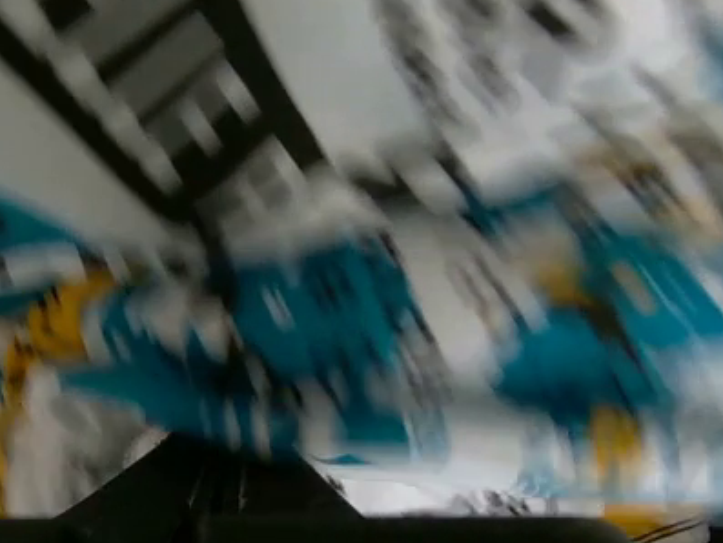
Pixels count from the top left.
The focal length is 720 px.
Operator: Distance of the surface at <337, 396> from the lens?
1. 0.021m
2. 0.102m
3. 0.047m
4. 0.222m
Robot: 2
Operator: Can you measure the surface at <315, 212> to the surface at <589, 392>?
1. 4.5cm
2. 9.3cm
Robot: 1
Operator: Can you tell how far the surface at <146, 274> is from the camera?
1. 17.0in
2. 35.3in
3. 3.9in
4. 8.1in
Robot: 3
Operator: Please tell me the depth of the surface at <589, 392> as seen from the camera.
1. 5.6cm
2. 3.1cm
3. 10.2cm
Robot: 3
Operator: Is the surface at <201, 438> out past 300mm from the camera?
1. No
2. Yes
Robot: 1
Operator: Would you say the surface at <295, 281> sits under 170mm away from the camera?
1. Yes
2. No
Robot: 1
